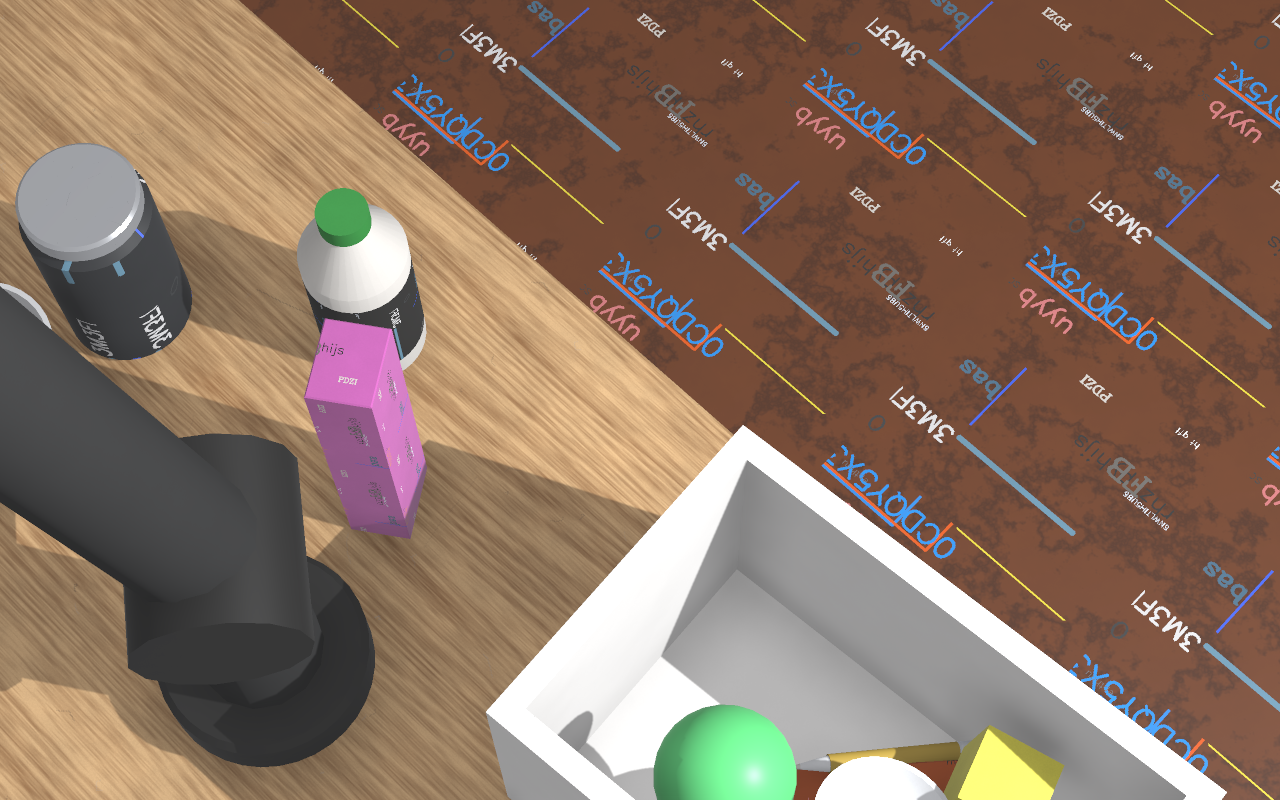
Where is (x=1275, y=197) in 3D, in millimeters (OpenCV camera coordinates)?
(642, -205, 2239)

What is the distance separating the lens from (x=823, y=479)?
83.39 inches

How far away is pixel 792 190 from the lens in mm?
2247

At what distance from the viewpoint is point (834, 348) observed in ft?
7.134

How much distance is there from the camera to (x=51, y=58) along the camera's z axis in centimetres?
144.3

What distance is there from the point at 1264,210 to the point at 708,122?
56.9 centimetres

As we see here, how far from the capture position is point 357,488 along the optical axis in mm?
1242

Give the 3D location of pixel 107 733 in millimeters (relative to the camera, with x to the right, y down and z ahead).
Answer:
(-302, 189, 1259)

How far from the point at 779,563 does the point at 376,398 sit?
0.249 metres

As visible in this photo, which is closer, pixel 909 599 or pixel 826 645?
pixel 909 599

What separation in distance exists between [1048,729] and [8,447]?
0.544m

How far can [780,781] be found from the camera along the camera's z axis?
1.106 metres

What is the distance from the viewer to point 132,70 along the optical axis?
4.720 feet

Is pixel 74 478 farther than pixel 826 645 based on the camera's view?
No

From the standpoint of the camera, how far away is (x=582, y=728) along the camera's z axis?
122.1 cm

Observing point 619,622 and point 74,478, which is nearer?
point 74,478

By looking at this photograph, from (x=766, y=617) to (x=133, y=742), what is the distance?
0.367 metres

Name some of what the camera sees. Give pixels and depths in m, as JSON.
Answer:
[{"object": "box", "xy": [367, 427], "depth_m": 1.155}, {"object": "jar", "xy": [103, 250], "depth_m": 1.232}]
